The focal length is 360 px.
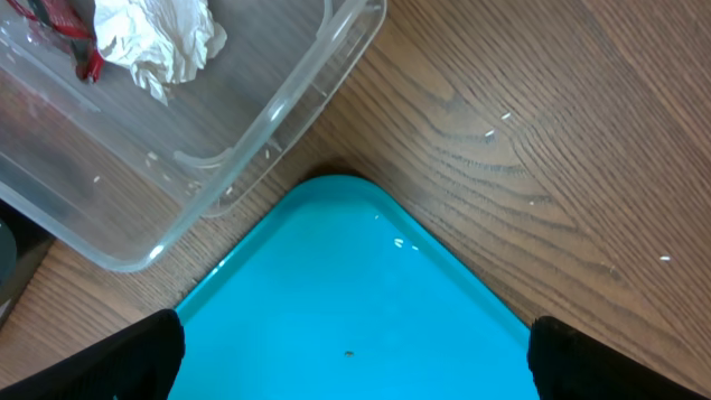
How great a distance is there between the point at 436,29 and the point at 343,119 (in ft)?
0.267

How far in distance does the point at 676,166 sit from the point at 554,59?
0.116 metres

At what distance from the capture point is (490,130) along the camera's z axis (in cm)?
24.4

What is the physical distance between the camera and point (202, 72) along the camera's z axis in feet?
0.780

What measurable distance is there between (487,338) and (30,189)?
14.02 inches

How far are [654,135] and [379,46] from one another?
0.195 m

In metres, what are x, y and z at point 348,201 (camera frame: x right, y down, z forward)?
(-0.005, 0.001, 0.255)

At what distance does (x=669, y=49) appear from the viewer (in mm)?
228

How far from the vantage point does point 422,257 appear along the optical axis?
0.265 metres

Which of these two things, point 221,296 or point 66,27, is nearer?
point 66,27

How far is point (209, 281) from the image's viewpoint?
0.269 m

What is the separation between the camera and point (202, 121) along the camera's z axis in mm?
246

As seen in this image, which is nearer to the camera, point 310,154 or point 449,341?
point 310,154

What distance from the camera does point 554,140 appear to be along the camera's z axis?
0.245 metres

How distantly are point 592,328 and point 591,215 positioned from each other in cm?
9.4

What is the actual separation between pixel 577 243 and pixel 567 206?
0.100ft

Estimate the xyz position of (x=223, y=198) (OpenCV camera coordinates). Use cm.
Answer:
(-9.3, -0.1, 25.8)

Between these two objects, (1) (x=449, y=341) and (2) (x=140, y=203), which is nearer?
(2) (x=140, y=203)

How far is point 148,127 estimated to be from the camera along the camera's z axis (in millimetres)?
248

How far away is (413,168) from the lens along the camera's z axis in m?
0.252

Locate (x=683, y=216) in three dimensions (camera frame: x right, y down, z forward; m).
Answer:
(0.235, 0.012, 0.256)
